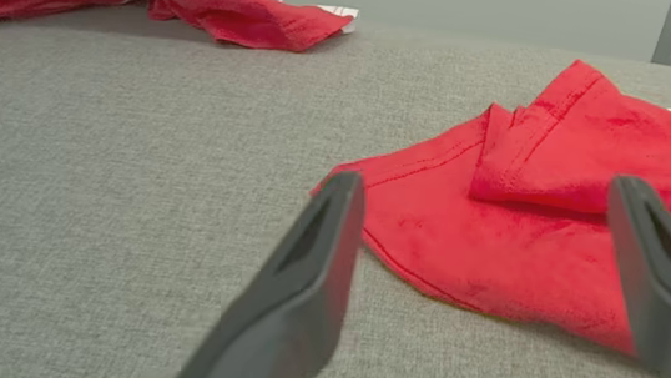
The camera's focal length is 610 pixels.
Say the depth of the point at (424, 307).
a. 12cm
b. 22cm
b.
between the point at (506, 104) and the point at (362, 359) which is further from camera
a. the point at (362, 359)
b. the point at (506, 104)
b.
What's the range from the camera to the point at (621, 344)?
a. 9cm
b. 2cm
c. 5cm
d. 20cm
d.
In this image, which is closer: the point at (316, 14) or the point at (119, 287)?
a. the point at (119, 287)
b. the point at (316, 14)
a.
